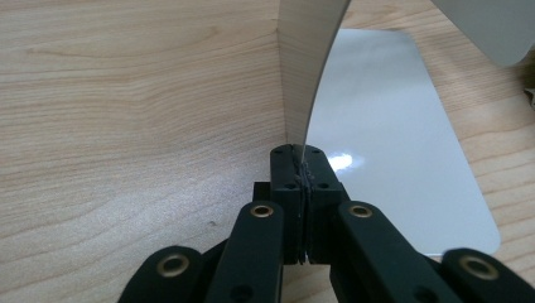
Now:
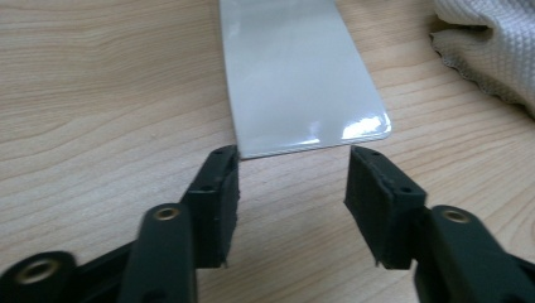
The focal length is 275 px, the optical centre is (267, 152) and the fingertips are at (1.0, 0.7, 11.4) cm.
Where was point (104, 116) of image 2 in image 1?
[152, 194]
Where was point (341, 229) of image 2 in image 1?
out of view
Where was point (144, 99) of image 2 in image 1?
[198, 171]
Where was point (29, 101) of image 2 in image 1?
[64, 172]
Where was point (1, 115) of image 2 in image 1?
[30, 191]
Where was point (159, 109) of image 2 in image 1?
[216, 185]
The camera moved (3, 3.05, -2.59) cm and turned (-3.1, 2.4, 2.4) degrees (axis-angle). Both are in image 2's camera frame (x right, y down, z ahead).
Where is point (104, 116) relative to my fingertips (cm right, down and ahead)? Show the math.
In image 1: (152, 194)
Lens distortion: small
Corrected for the turn = (152, 194) rotated by (3.1, -2.4, -2.4) degrees = (141, 185)
Disparity in y = 185 - 116 = 69 px
Pixels from centre = 185 - 152 = 33 px
Depth = (focal length × move down - pixels from centre × move ahead) / disparity = (275 × 3.05 - 33 × (-2.59)) / 69 = (838.75 - (-85.47)) / 69 = 924.22 / 69 = 13.4 cm
Right of the camera ≈ -8.1 cm
Down from the camera ≈ -1.7 cm
From the fingertips = (right, down, depth) - fingertips = (-8.1, -1.7, 13.4) - (1.0, 0.7, 11.4) = (-9.1, -2.4, 2.0) cm
Is that point where the fingertips would close? no
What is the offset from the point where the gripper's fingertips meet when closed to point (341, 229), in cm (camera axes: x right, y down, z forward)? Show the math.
In image 1: out of view, so can't triangulate
Depth by eye ≈ 11.9 cm
Right of the camera = (x - centre x) × depth / focal length = (341 - 267) × 11.9 / 275 = 3.2 cm
Down from the camera = (y - centre y) × depth / focal length = (229 - 152) × 11.9 / 275 = 3.3 cm
From the fingertips = (right, down, depth) - fingertips = (3.2, 3.3, 11.9) - (1.0, 0.7, 11.4) = (2.2, 2.6, 0.5) cm
Is that point where the fingertips would close? no
